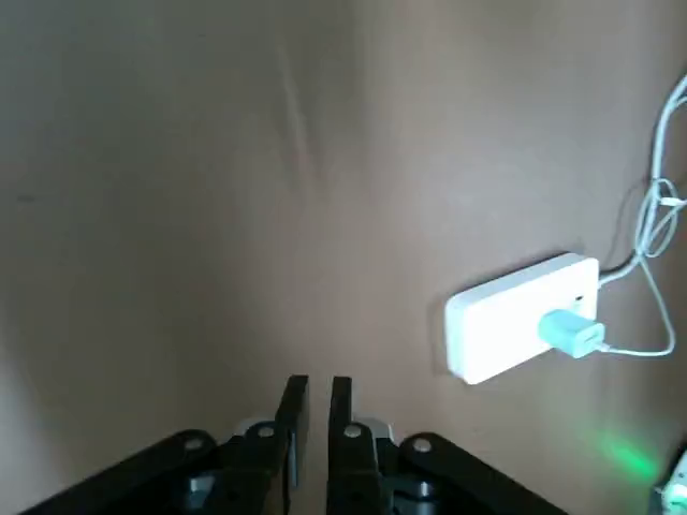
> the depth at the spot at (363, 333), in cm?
35.7 cm.
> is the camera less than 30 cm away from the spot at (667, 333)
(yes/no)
No.
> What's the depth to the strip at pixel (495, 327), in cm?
38.9 cm.
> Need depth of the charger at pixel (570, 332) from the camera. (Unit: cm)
39.3 cm.
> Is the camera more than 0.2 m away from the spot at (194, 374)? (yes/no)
Yes.
